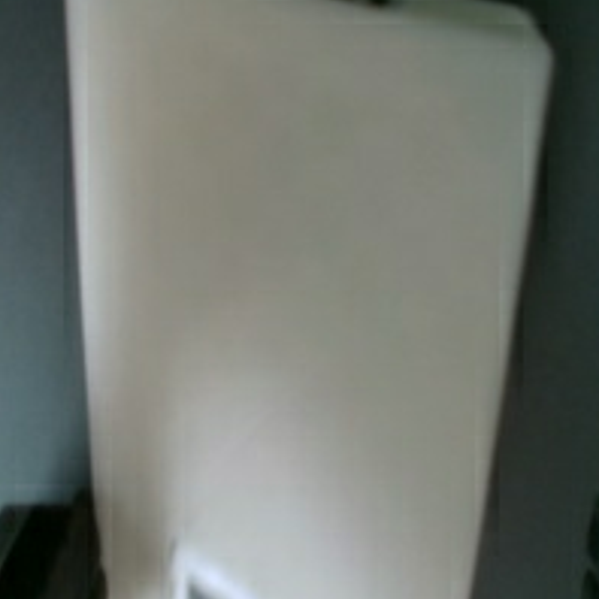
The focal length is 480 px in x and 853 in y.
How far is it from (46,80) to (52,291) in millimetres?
25

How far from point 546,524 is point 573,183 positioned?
0.049 metres

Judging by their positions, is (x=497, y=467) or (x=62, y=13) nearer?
(x=62, y=13)

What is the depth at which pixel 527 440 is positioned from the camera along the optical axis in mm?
111

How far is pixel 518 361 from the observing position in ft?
0.350

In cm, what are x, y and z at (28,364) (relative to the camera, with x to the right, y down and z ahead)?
(-6.1, 0.8, 11.0)

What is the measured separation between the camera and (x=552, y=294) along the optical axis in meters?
0.103

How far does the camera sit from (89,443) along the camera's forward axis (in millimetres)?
96

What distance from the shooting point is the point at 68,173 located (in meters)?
0.086

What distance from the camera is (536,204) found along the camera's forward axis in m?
0.098

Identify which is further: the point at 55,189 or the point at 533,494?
the point at 533,494

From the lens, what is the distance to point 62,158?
0.088 m

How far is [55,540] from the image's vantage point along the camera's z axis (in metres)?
0.074

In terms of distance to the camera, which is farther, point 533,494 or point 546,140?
point 533,494

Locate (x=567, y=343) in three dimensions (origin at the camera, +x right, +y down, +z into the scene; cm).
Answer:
(6.0, 0.5, 10.5)

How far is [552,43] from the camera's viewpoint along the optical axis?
91 millimetres

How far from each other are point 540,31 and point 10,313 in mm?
115

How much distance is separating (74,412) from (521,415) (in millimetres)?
99

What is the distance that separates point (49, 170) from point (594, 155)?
109mm

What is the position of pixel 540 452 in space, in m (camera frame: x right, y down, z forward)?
(0.057, 0.020, 0.112)
